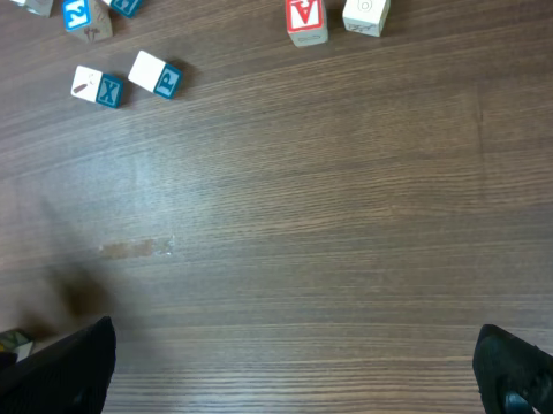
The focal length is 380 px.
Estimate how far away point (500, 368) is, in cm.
8.3
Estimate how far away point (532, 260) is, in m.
0.30
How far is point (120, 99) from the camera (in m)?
0.38
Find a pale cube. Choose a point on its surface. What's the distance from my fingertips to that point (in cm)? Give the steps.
Where the fingertips would meet: pixel (294, 342), depth ≈ 9.5 cm
Pale cube: pixel (371, 18), depth ≈ 29.5 cm
Ahead = object depth - fingertip depth = 29.5 - 9.5 = 20.0 cm
Right of the fingertips ≈ 6.1 cm
Down from the fingertips ≈ -18.4 cm
Straight-line distance = √(ahead² + right² + down²) = √(20.0² + 6.1² + (-18.4)²) = 27.9 cm
